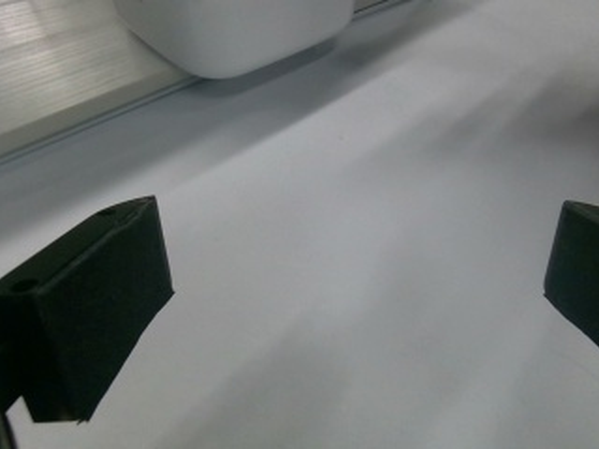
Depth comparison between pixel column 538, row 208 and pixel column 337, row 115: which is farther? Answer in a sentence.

It's pixel column 337, row 115.

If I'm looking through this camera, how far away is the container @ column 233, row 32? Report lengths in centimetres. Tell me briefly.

19.9 cm or so.

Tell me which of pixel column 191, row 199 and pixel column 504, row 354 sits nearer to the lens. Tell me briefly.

Pixel column 504, row 354, by the look of it.

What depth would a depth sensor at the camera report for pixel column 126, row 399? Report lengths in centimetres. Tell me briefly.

Around 12.8 cm.

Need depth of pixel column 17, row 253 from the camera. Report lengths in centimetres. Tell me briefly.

16.1 cm.

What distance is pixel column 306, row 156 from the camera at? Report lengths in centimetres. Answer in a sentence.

That's 20.2 cm.

